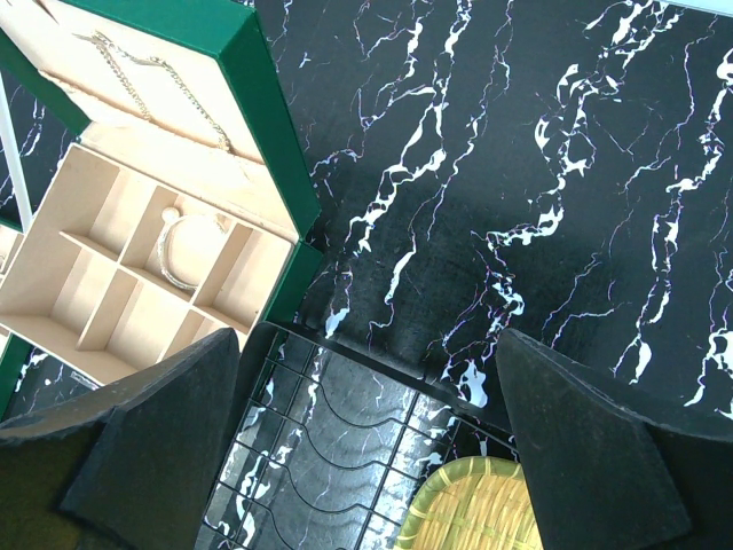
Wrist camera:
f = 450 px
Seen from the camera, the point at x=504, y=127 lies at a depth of 377 mm.
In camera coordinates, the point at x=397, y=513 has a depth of 355 mm.
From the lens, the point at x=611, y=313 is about 345 mm away.
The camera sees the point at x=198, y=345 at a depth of 123 mm.
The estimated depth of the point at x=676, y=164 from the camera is 349 mm.
